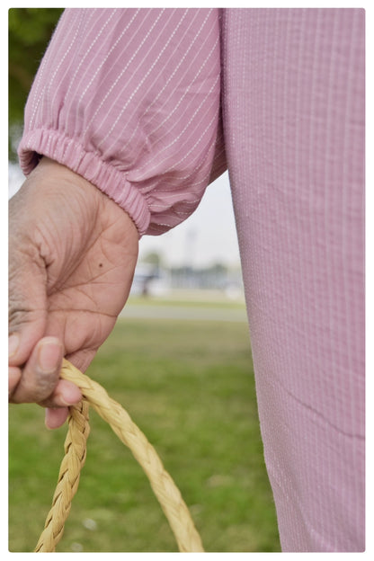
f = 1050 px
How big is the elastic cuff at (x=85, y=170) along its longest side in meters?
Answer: Roughly 0.095 m at its longest.
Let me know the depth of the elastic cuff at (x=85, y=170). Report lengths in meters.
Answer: Depth: 0.671 m.
